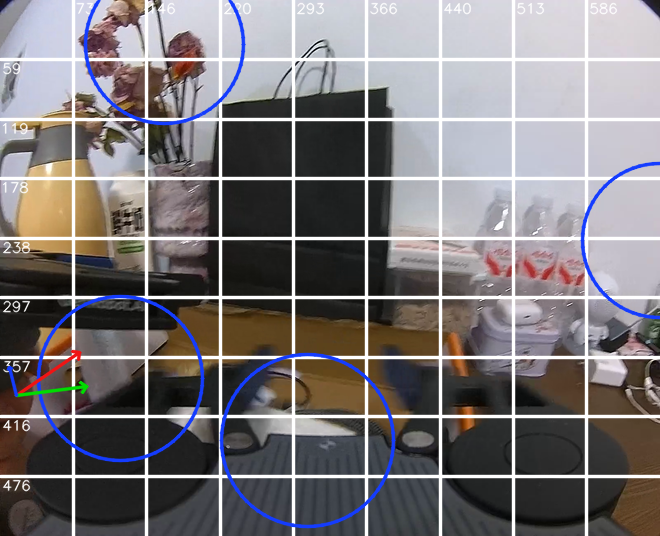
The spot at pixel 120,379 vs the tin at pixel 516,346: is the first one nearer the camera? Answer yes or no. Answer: yes
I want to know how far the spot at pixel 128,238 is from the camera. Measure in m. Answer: approximately 0.418 m
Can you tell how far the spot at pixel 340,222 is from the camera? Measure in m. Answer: approximately 0.363 m
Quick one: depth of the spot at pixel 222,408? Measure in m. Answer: approximately 0.068 m
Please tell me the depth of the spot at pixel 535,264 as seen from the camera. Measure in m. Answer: approximately 0.362 m
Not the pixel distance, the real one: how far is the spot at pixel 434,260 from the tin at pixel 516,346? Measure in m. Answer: approximately 0.158 m
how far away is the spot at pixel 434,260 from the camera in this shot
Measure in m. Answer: approximately 0.301 m
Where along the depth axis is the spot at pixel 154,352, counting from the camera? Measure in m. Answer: approximately 0.305 m
